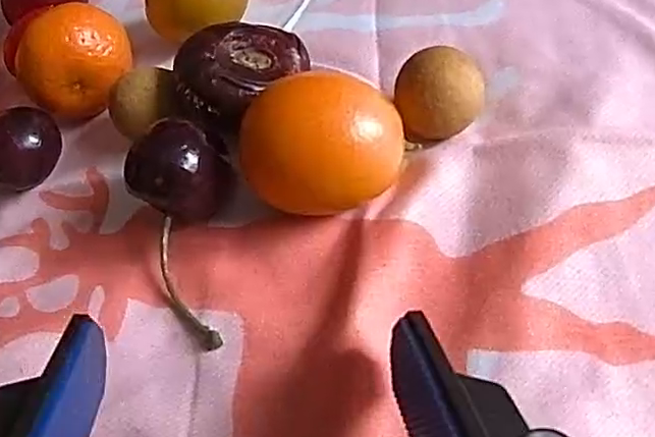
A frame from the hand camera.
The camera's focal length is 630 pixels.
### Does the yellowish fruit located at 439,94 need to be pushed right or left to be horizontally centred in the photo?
Left

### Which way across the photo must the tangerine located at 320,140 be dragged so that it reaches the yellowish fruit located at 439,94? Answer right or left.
Right

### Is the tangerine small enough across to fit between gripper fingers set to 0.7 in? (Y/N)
N

